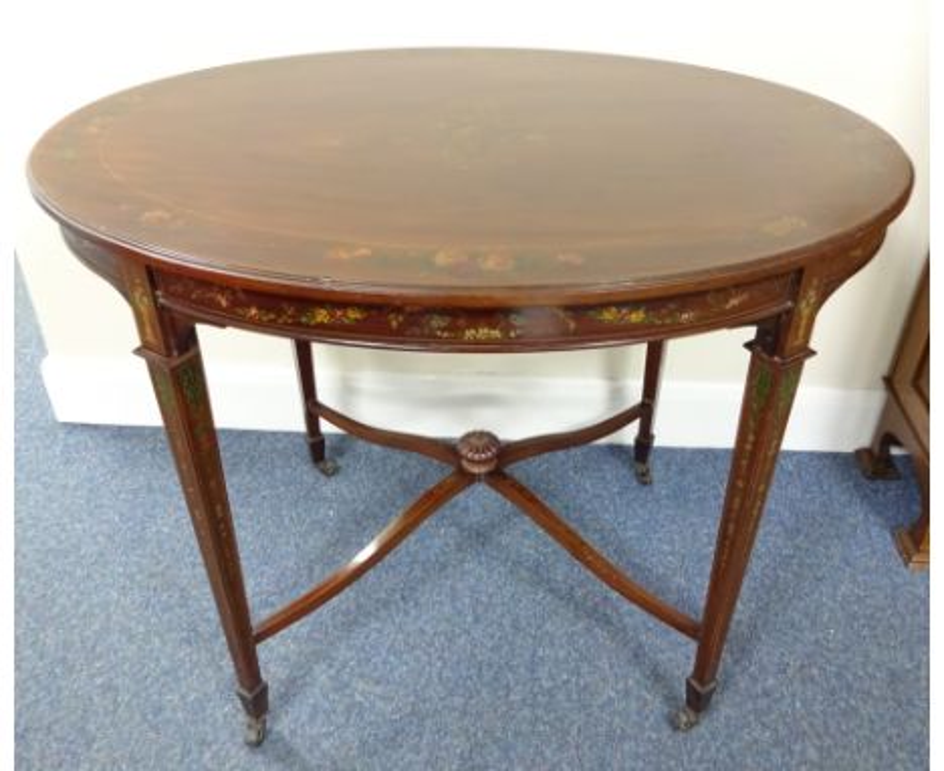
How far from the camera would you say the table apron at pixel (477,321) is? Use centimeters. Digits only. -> 126.8
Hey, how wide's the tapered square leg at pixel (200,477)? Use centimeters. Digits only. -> 4.8
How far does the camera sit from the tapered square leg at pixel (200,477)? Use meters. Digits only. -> 1.519
